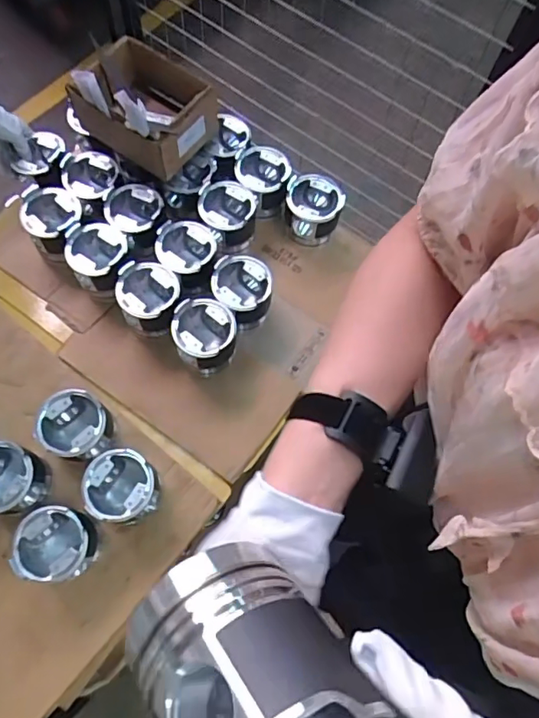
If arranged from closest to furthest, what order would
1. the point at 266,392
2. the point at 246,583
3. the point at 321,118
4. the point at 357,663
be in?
the point at 357,663 → the point at 246,583 → the point at 321,118 → the point at 266,392

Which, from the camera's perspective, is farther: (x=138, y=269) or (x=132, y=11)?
(x=132, y=11)

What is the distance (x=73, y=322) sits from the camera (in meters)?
0.927

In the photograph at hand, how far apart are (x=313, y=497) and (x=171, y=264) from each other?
62.8 centimetres

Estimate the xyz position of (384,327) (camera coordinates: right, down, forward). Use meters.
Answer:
(0.090, -0.024, 0.415)

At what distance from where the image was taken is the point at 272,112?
0.903 metres

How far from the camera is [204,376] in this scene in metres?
0.905

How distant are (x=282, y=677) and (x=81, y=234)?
79.4 cm

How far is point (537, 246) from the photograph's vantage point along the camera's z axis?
0.221m

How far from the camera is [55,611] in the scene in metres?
0.807

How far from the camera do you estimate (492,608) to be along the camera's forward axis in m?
0.316

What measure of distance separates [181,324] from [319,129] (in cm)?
38.6

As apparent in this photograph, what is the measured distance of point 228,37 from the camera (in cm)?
85.7

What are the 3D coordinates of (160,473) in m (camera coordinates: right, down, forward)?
(-0.176, 0.184, 0.860)

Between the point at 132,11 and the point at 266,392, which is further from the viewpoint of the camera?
the point at 132,11

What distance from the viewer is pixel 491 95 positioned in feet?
1.013

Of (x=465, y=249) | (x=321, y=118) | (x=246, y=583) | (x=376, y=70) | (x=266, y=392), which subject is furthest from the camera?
(x=266, y=392)

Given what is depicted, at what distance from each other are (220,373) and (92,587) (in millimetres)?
387

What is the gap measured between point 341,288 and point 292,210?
0.562 ft

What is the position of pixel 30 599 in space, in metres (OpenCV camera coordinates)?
(-0.363, 0.365, 0.810)

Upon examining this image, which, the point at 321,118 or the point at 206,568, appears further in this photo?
the point at 321,118

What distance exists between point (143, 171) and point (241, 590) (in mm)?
848

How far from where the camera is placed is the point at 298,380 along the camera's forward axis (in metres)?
0.922
